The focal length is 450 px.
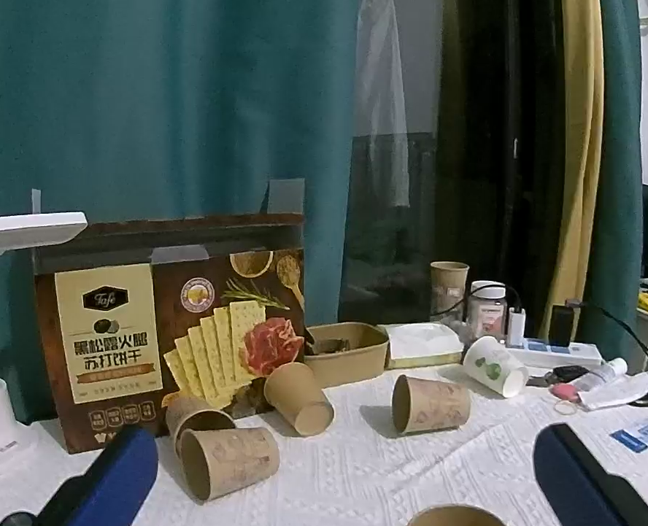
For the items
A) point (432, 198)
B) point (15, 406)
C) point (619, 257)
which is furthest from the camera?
point (432, 198)

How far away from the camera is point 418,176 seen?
149.8 cm

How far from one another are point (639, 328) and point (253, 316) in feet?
3.846

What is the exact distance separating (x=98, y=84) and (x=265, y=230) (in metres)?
0.293

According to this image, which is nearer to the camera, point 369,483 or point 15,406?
point 369,483

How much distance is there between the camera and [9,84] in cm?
41.9

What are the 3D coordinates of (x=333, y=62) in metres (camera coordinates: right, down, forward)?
(0.011, -0.290, 0.604)

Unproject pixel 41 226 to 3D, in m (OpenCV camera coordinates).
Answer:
(-0.242, -0.035, 0.331)

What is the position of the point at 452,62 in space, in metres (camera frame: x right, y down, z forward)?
(0.421, -0.678, 1.355)

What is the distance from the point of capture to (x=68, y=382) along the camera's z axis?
431 millimetres

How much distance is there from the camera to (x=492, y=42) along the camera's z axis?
1.226 m

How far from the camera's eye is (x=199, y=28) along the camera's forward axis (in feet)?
1.843

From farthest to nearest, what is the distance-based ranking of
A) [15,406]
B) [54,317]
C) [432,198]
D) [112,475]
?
[432,198] → [15,406] → [54,317] → [112,475]

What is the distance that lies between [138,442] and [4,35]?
0.570 metres

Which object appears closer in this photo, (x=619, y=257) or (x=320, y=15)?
(x=320, y=15)

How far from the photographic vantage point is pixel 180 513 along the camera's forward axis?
14.35 inches

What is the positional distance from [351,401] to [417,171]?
1.069m

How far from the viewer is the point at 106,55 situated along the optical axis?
19.02 inches

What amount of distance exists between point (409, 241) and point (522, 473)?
1149 mm

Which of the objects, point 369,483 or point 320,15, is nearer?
point 369,483

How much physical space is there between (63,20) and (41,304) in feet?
1.156

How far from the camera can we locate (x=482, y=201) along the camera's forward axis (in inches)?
51.78

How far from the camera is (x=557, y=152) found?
110.9 cm
